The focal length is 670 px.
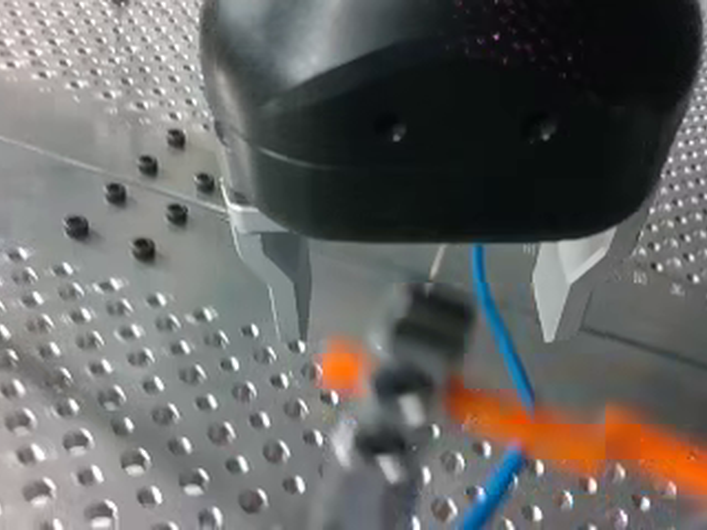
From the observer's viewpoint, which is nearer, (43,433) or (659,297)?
(43,433)

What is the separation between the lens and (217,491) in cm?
21.3

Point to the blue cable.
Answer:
(496,332)

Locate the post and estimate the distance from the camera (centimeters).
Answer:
[392,387], 26.1 centimeters

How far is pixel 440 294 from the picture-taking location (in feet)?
1.02

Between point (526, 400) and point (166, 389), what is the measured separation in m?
0.14

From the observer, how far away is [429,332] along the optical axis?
0.29 metres

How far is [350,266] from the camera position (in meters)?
0.31

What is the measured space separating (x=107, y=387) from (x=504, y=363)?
0.16 metres

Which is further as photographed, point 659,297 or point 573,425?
point 659,297

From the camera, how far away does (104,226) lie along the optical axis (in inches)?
11.89

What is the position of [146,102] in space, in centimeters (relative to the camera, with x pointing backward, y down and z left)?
(-39.2, -9.3, 11.8)

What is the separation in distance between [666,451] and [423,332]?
10.7 cm

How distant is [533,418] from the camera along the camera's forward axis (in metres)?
0.26

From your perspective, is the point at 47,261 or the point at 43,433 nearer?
the point at 43,433

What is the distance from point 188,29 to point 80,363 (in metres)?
0.31

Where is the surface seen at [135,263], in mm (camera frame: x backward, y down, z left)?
(-287, 0, 92)

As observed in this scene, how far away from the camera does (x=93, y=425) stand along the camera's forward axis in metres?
0.22

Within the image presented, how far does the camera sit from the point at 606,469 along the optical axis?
249mm
